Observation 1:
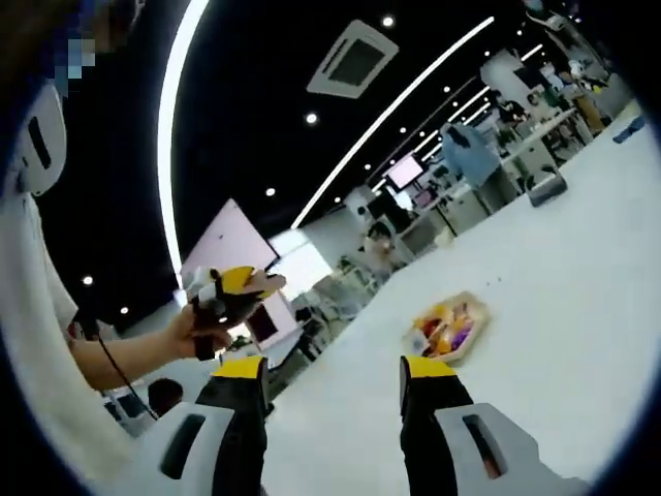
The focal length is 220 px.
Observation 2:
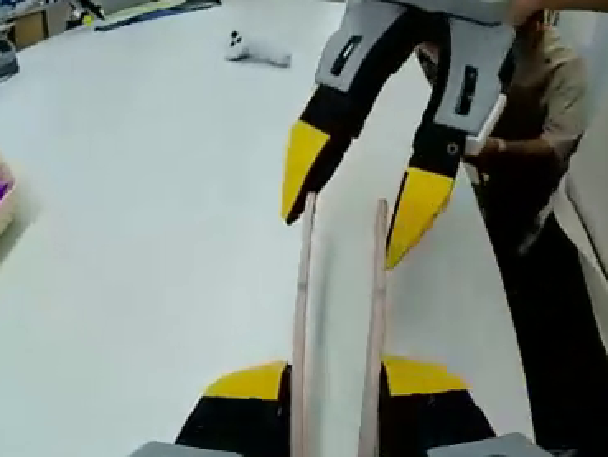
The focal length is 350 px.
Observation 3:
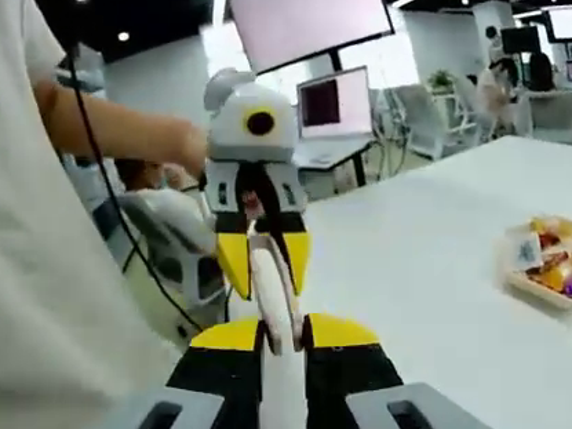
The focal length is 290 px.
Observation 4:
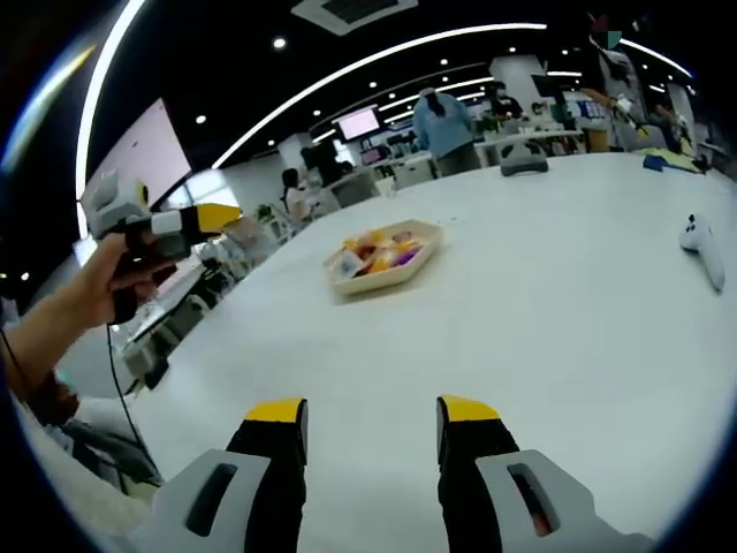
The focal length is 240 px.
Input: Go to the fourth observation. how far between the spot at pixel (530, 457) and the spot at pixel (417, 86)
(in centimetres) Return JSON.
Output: {"estimate_cm": 648.6}
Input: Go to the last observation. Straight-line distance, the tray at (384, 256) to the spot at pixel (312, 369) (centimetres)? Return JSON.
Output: {"estimate_cm": 19.6}
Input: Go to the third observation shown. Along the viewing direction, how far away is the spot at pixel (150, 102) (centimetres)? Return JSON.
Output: {"estimate_cm": 392.2}
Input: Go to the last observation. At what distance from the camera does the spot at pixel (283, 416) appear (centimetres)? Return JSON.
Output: {"estimate_cm": 8.4}
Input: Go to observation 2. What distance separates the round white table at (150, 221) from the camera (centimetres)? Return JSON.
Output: {"estimate_cm": 23.7}
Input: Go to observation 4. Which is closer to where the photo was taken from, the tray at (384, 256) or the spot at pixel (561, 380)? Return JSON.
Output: {"estimate": "spot at pixel (561, 380)"}
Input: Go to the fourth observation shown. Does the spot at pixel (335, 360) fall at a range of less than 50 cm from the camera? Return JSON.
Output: {"estimate": true}
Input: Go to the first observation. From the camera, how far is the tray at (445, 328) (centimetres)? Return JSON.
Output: {"estimate_cm": 38.5}
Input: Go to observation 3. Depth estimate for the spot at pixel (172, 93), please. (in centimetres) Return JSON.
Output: {"estimate_cm": 396.6}
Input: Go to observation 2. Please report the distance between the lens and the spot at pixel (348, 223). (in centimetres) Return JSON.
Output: {"estimate_cm": 25.2}
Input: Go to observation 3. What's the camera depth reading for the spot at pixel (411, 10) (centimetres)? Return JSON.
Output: {"estimate_cm": 386.9}
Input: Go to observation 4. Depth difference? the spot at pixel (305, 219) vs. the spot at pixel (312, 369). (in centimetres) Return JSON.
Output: {"estimate_cm": 236.0}
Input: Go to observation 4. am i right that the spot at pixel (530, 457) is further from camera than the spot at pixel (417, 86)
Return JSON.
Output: {"estimate": false}
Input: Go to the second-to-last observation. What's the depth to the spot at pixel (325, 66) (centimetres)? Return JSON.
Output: {"estimate_cm": 406.5}
